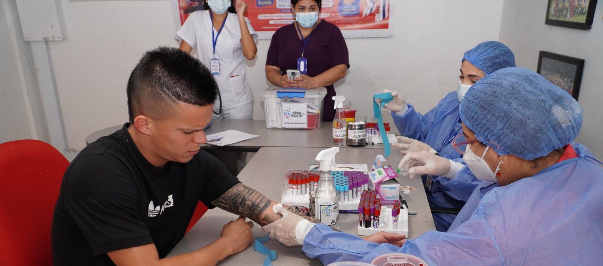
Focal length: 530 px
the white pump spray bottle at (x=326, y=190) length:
0.2 metres
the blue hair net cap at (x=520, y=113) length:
0.3 metres
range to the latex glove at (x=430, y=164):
1.6 metres
